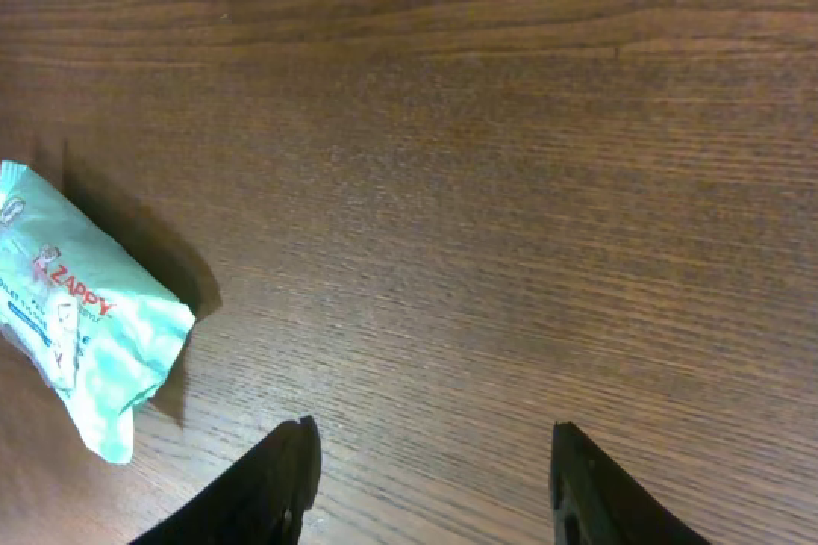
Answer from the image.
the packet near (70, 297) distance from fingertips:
17 centimetres
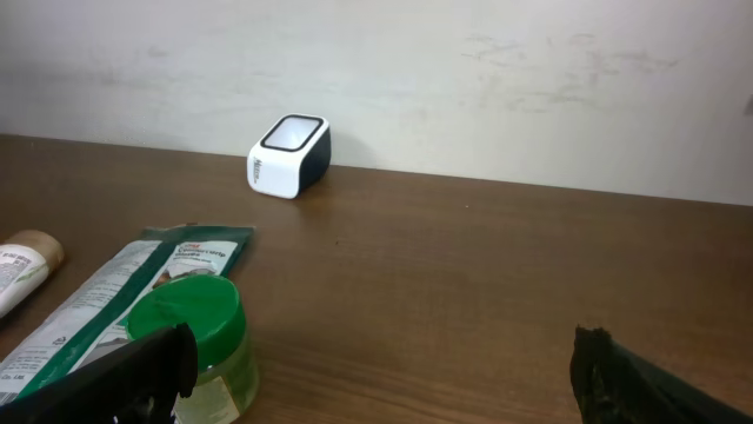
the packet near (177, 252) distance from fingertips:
37 centimetres
